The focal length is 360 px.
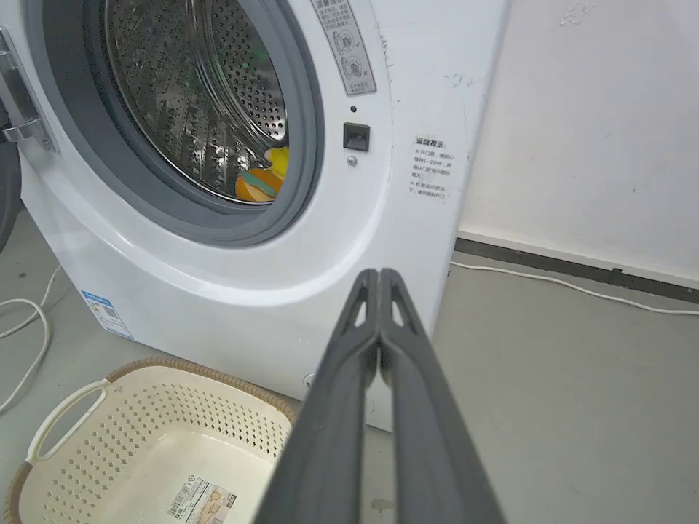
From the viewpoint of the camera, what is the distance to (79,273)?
596 millimetres

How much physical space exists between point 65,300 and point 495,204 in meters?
1.005

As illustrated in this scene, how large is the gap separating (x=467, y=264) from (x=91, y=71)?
803 millimetres

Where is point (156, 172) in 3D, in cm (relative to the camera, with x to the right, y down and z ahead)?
(-26.6, -12.3, 49.9)

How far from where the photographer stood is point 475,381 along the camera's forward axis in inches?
25.71

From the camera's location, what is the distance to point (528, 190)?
30.31 inches

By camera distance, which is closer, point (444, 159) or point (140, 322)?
point (444, 159)

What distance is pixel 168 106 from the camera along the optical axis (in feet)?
1.708

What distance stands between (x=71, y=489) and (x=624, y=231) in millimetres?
1059

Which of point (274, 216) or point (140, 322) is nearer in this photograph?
point (274, 216)

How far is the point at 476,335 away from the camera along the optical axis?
73.1cm

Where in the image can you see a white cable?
[48, 336]

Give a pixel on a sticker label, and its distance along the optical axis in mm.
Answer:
(201,498), 509 mm

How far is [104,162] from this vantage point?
439 millimetres

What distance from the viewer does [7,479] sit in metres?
0.539

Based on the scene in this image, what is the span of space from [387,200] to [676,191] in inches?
28.25

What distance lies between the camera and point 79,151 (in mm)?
439

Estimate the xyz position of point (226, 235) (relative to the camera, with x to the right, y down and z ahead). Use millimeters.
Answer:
(-146, -32, 431)

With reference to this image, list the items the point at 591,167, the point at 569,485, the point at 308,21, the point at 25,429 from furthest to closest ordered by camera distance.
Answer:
the point at 591,167
the point at 25,429
the point at 569,485
the point at 308,21
